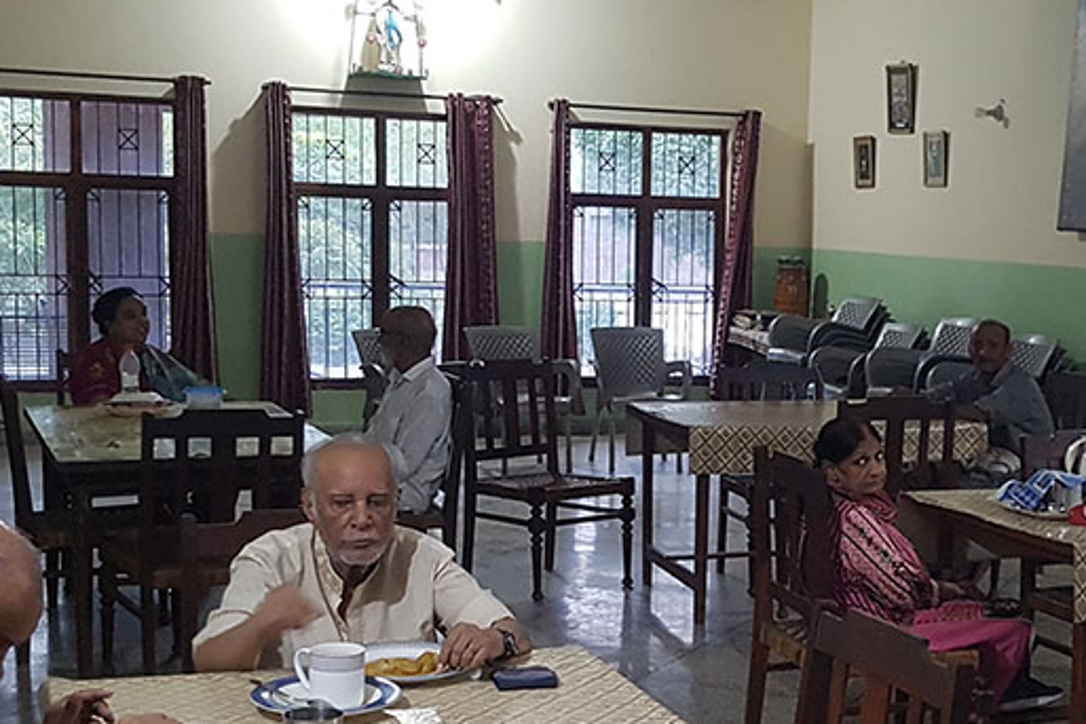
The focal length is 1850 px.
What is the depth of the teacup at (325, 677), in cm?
258.0
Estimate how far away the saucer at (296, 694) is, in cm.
266.0
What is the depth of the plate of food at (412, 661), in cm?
288.1
